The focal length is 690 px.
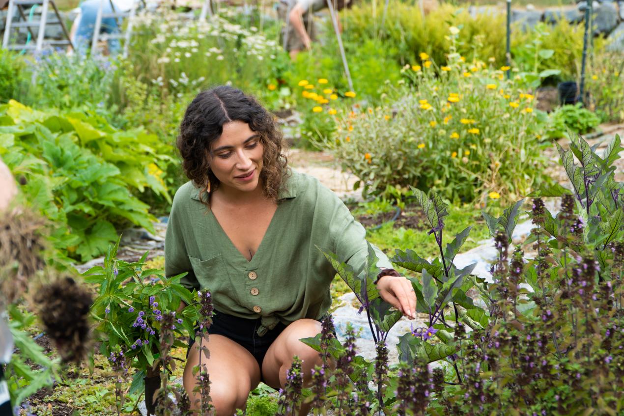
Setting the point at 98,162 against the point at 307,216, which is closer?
the point at 307,216

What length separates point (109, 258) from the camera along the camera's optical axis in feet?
6.77

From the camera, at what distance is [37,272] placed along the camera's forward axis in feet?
3.56

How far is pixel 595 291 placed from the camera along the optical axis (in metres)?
1.74

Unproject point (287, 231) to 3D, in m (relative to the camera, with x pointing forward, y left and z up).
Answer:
(2.30, 0.08, -0.08)

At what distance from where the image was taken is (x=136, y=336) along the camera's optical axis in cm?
216

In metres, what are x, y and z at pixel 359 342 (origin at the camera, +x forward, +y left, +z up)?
(3.22, -0.22, -0.63)

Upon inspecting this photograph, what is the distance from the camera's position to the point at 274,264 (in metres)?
2.29

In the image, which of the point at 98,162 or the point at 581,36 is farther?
the point at 581,36

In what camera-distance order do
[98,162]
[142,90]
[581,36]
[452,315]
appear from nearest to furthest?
[452,315] → [98,162] → [142,90] → [581,36]

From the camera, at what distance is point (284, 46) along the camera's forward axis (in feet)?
34.6

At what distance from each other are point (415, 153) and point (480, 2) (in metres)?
9.51

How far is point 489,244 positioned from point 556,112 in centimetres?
269

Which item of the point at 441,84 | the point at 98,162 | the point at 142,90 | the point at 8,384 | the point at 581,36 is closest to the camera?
the point at 8,384

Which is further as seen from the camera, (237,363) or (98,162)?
(98,162)

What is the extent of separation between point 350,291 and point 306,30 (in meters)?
8.12

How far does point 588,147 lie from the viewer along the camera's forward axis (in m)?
1.96

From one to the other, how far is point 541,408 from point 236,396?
100cm

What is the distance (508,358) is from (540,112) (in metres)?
4.45

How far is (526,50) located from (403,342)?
23.3 feet

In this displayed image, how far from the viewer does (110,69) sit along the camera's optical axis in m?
7.13

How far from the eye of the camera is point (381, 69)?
807cm

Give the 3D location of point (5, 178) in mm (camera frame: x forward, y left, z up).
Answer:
(1134, 505, 49)
